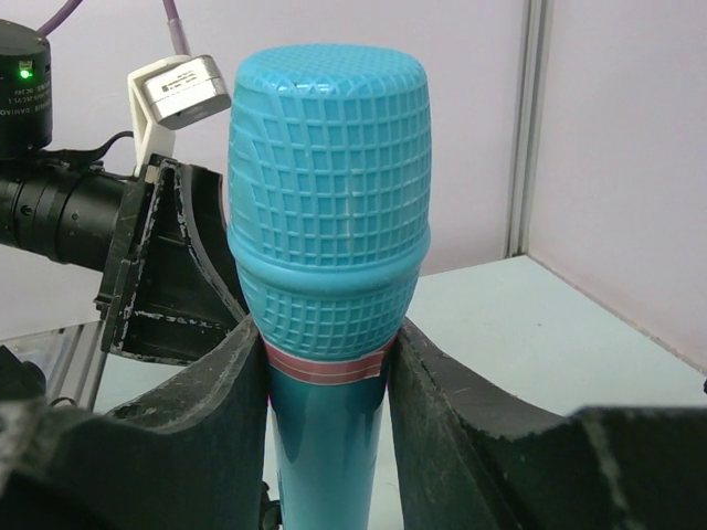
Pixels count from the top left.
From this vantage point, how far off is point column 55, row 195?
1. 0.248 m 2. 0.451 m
1
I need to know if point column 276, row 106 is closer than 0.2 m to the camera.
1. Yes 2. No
1
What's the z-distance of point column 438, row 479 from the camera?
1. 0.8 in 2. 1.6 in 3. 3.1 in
3
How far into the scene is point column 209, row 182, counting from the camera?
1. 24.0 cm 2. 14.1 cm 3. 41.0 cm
1
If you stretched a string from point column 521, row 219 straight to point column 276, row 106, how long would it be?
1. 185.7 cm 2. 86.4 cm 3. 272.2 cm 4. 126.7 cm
2
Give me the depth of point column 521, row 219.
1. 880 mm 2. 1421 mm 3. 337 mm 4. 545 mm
1
